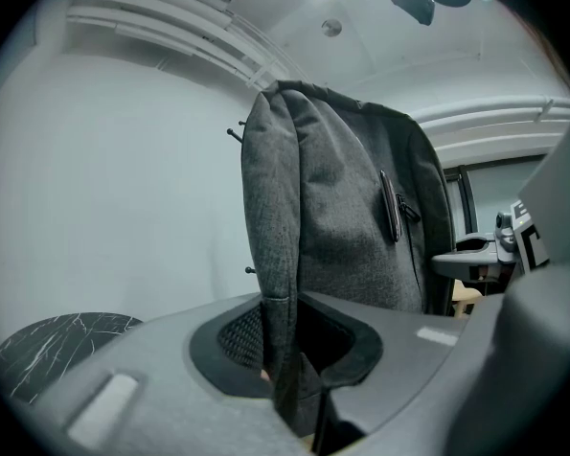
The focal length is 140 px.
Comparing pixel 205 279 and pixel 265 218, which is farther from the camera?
pixel 205 279

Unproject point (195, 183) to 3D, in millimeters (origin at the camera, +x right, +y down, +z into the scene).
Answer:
(-656, -325, 935)

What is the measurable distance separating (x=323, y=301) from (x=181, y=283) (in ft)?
3.454

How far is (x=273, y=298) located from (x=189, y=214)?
3.438 ft

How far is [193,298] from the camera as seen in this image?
0.844 metres

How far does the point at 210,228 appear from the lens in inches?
39.33

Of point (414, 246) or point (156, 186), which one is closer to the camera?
point (414, 246)

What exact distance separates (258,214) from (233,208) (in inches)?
45.83

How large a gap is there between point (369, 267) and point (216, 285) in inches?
43.91

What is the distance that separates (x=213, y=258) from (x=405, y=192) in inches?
44.01

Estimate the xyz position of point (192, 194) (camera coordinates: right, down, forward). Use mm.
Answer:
(-663, -233, 910)

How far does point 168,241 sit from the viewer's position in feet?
2.510

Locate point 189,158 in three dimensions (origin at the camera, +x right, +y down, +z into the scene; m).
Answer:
(-0.716, -0.516, 0.893)

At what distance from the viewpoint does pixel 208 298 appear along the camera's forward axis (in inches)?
36.28

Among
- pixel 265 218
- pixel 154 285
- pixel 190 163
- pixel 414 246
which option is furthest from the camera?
pixel 190 163

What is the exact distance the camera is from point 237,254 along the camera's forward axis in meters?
1.154

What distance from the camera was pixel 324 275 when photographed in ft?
0.391

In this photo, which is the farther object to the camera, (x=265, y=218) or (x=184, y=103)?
(x=184, y=103)

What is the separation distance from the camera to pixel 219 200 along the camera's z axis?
3.536 ft

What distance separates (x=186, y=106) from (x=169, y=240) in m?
1.104

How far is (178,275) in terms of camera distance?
2.594 feet

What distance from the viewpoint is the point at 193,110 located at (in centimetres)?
88.4

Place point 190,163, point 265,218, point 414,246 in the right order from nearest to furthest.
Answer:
1. point 265,218
2. point 414,246
3. point 190,163
